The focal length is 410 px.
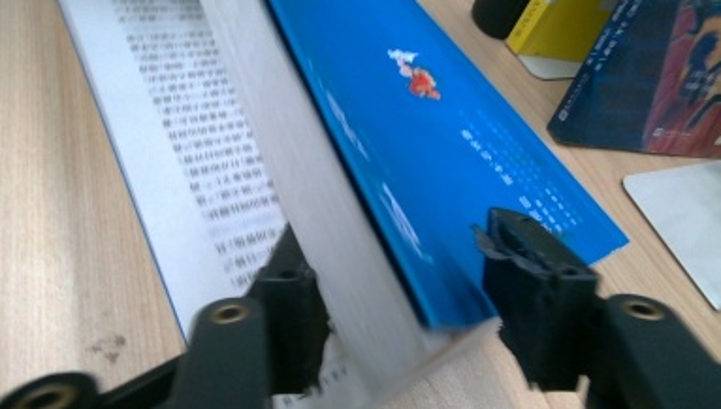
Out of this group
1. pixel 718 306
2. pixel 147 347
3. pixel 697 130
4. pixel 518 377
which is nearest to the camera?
pixel 147 347

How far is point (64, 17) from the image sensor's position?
0.663ft

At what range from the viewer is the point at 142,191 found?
15.9cm

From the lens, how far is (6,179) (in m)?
0.15

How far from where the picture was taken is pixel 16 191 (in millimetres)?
148

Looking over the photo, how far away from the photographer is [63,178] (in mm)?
155

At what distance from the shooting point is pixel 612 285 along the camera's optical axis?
0.19 meters

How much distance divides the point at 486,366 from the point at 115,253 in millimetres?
141

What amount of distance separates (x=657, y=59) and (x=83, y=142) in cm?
27.8

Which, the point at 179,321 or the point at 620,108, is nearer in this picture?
the point at 179,321

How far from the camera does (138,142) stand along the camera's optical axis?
171mm

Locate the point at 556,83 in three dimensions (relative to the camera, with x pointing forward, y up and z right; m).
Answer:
(0.281, 0.084, 0.136)

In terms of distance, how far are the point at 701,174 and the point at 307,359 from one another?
0.988 feet

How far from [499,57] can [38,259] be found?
276 mm

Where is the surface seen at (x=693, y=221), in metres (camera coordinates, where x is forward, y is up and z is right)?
(0.230, -0.010, 0.194)

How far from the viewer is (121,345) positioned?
0.421 feet

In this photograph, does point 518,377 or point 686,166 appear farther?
point 686,166

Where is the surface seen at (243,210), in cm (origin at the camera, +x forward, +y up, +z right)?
(16.5, -0.2, -4.6)

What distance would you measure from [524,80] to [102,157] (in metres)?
0.25

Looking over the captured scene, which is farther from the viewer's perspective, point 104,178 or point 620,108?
point 620,108

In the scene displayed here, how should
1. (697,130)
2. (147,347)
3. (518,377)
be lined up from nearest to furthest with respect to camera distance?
1. (147,347)
2. (518,377)
3. (697,130)

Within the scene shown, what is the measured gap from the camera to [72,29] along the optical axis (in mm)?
198

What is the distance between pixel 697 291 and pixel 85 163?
0.29 meters
